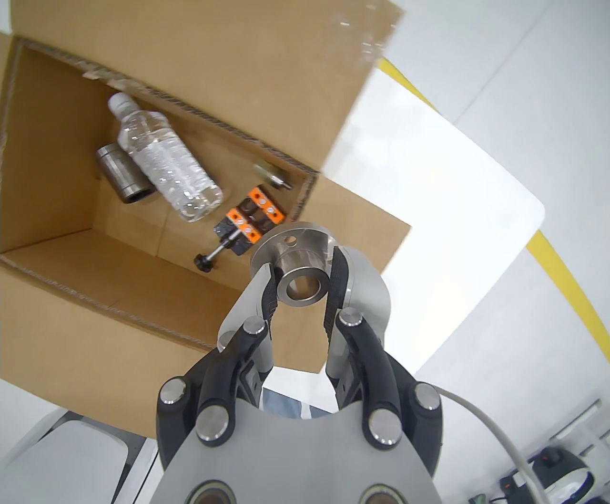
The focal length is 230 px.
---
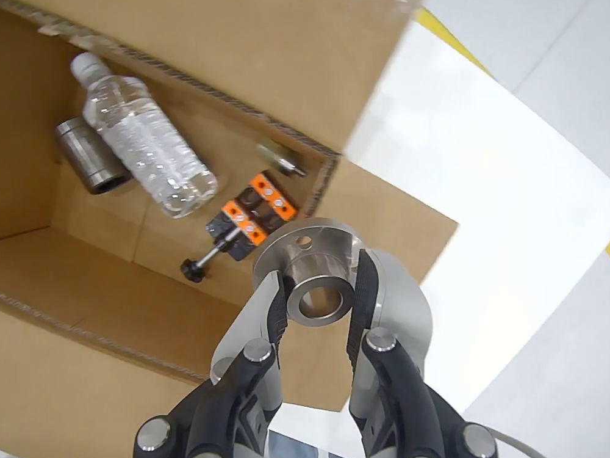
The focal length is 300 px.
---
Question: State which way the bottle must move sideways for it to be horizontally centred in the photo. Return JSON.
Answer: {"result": "right"}

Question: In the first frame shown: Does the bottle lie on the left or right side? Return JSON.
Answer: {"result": "left"}

